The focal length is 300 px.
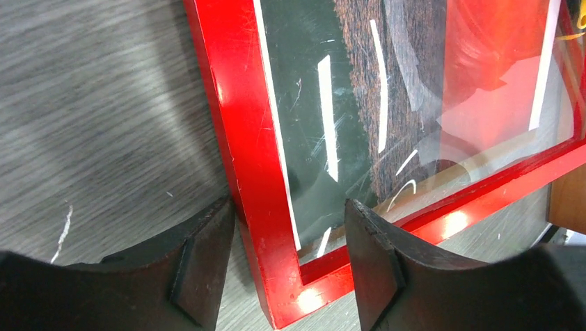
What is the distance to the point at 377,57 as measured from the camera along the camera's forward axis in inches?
6.79

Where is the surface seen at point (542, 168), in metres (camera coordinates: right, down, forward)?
(0.213, 0.003, 0.254)

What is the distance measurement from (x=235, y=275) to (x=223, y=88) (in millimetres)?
103

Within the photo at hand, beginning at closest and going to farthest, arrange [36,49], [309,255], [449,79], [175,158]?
[36,49], [175,158], [309,255], [449,79]

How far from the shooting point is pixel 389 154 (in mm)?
200

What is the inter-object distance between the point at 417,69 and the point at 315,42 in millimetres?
84

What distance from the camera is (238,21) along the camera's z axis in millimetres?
112

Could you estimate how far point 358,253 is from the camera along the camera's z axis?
11.6 centimetres

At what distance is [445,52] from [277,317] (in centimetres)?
19.8

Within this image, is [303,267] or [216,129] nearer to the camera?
[216,129]

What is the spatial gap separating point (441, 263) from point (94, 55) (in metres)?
0.13

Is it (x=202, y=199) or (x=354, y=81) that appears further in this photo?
(x=354, y=81)

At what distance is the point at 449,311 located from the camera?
55 millimetres

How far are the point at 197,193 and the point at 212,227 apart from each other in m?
0.04

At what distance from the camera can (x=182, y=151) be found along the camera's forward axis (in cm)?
13.2

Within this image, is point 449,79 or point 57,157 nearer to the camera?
point 57,157

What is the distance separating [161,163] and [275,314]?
3.63 inches

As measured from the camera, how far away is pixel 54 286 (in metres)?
0.04

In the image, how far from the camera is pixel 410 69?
190mm

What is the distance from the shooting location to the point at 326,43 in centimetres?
15.1

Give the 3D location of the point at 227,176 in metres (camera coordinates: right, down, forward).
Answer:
(-0.030, 0.005, 0.139)

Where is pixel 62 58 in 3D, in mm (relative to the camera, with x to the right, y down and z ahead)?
(-79, -37, 102)

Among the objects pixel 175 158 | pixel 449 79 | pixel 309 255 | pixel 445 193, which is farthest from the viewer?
pixel 445 193
